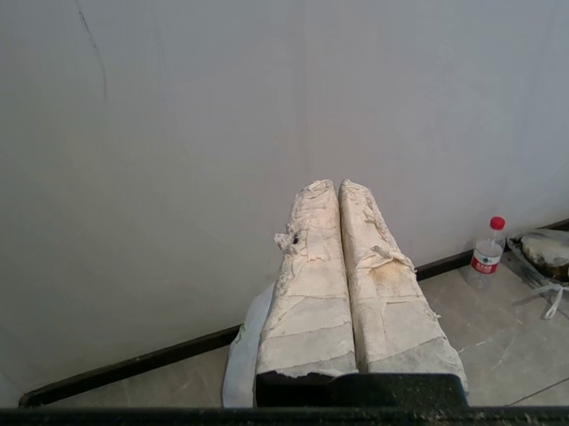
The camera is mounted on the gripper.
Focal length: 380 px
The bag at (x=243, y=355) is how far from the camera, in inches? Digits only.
27.8
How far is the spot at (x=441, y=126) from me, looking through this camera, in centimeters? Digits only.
79.5
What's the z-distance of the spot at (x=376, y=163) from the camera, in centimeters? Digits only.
79.5
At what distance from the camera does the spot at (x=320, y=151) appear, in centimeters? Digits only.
73.9
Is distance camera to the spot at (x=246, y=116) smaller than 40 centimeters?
Nope.
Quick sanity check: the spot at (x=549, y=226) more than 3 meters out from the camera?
Nope.
